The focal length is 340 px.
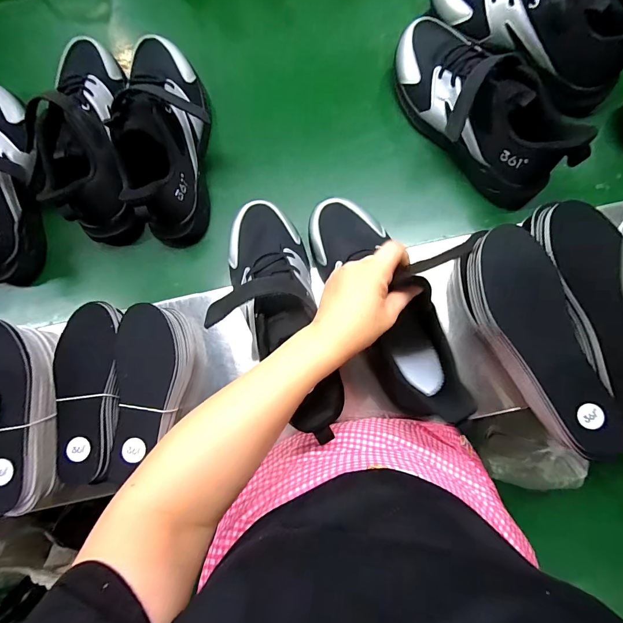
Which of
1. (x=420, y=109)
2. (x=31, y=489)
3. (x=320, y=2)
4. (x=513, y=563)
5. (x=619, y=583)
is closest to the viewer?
(x=513, y=563)

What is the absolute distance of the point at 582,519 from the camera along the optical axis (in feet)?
3.75

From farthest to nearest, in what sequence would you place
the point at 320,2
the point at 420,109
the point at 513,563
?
the point at 320,2 → the point at 420,109 → the point at 513,563

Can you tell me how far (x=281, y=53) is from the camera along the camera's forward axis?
0.54 m

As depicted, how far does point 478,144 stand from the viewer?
1.488ft

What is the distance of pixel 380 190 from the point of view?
1.669ft

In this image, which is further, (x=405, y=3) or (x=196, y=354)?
(x=405, y=3)

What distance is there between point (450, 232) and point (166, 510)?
469mm

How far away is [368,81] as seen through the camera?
1.734 ft

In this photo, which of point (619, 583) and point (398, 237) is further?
point (619, 583)

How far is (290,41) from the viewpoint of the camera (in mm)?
542

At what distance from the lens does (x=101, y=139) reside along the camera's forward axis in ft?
1.48

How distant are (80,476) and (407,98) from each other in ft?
2.24

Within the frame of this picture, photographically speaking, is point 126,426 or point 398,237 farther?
point 398,237

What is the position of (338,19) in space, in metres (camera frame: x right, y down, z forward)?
(0.041, -0.450, 0.541)

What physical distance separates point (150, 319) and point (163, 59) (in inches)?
14.29

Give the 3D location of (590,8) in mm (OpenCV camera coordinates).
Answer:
(331, -359, 415)

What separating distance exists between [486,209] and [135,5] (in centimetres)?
63.6

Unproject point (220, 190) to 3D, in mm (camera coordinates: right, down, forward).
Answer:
(-132, -177, 507)

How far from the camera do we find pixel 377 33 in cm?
53.3

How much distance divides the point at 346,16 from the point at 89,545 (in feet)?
2.34

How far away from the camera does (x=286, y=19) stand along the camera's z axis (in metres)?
0.55

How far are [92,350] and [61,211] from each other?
165mm
